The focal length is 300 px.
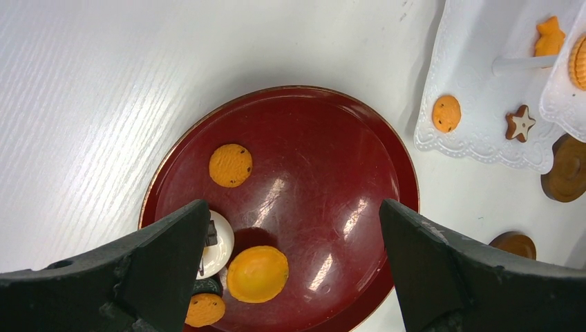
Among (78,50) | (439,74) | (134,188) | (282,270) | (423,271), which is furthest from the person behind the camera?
(439,74)

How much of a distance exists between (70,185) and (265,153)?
175mm

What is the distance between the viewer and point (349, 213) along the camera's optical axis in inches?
13.84

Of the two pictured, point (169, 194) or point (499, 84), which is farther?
point (499, 84)

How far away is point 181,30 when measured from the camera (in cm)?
25.9

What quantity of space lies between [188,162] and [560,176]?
529 mm

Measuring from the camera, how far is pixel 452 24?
338 millimetres

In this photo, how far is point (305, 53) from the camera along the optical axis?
29.8 centimetres

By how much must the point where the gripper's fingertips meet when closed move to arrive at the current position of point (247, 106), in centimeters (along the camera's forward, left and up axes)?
(13.8, 4.6, 7.6)

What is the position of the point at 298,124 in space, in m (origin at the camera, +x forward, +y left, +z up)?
(0.309, -0.001, 0.044)

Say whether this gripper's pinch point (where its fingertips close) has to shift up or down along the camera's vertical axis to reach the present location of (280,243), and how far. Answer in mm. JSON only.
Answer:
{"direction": "down", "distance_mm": 66}

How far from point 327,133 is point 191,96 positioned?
14.1 cm

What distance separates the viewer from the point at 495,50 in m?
0.367

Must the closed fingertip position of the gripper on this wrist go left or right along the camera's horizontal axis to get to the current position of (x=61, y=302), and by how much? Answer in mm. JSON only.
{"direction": "left", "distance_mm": 42}

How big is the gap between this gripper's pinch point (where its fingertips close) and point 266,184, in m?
0.165

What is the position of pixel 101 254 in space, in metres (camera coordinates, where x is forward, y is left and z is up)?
(0.081, 0.054, -0.024)

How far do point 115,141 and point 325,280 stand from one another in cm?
27.1

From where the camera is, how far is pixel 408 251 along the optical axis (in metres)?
0.112

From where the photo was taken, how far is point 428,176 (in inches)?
14.92

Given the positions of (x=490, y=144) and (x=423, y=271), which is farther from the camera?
(x=490, y=144)

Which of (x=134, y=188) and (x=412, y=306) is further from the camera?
(x=134, y=188)

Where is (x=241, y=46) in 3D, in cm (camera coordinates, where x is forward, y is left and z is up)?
(27.8, 5.3, 11.2)

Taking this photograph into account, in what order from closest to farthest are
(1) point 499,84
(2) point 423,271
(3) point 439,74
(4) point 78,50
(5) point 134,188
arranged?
(2) point 423,271, (4) point 78,50, (5) point 134,188, (3) point 439,74, (1) point 499,84

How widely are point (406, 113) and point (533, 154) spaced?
22.2 centimetres

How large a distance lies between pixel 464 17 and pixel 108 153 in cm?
40.3

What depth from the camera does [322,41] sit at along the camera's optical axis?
30.1cm

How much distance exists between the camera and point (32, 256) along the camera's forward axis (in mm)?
261
